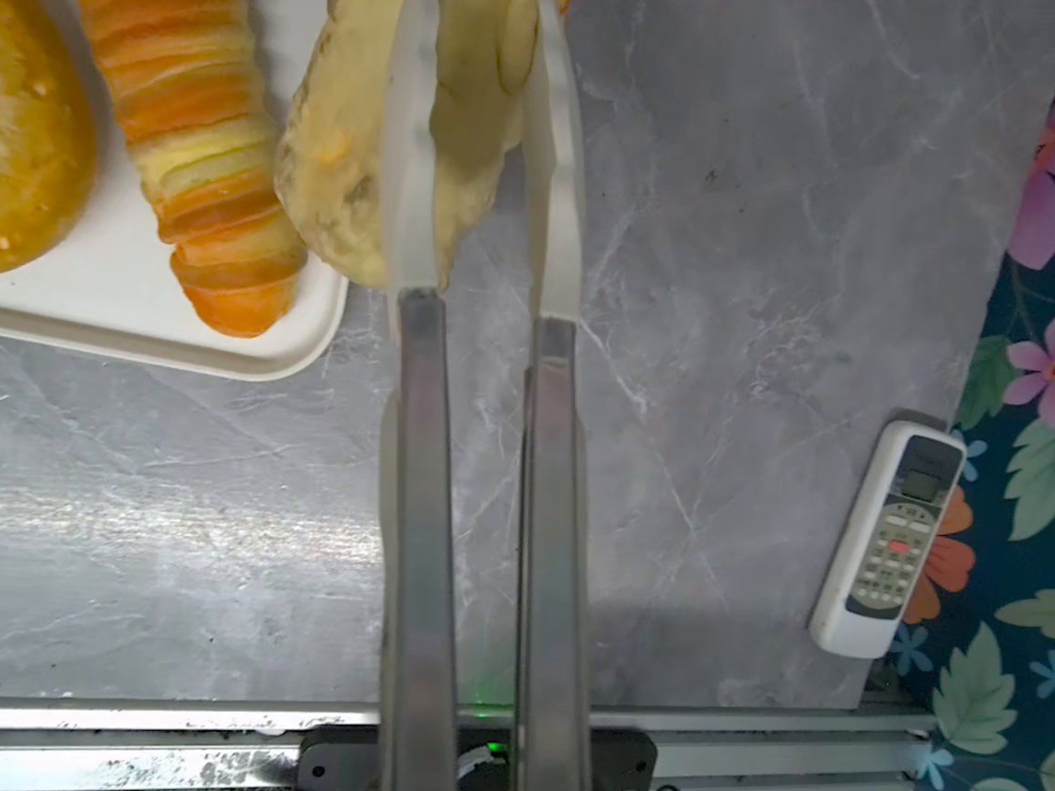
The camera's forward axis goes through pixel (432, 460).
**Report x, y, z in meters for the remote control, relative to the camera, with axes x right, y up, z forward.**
(0.245, -0.007, 0.350)

